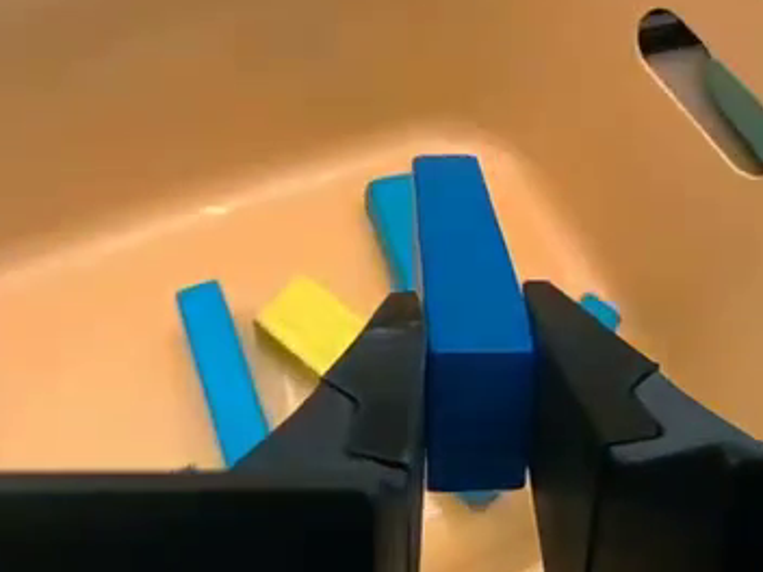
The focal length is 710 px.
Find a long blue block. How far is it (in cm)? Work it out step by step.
Pixel: (464, 315)
Opposite edges: (426, 326), (530, 321)
Size in the image = sqrt((530 - 426)^2 + (326 - 321)^2) = 104 px
Real size: about 1.3 cm
Depth = focal length * real size / size in the image = 710 * 1.3 / 104 = 8.9 cm
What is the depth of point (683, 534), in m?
0.04
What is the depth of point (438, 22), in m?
0.25
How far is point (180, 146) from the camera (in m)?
0.24
